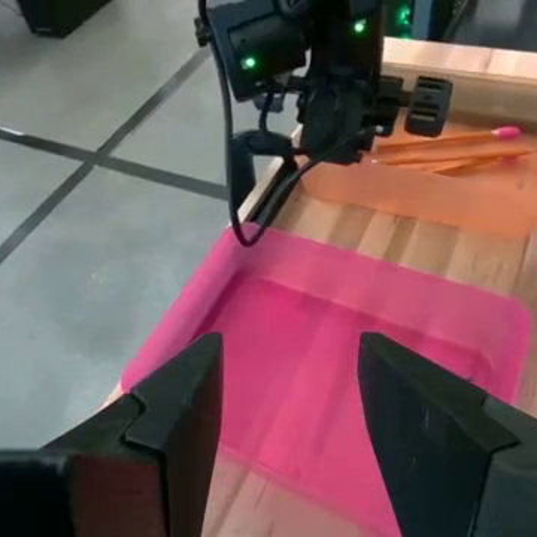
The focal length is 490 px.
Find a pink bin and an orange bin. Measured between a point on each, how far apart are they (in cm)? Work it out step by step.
Pink bin: at (290, 293), depth ~ 46.6 cm
Orange bin: at (495, 199), depth ~ 44.6 cm
Difference across the image ~ 20.9 cm
Depth difference = 46.6 - 44.6 = 2.0 cm
Total distance = sqrt(difference across the image**2 + depth difference**2) = sqrt(20.9**2 + 2.0**2) = 21.0 cm
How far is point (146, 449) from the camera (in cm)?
5.8
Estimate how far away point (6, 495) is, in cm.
3.5
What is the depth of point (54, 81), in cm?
285.0
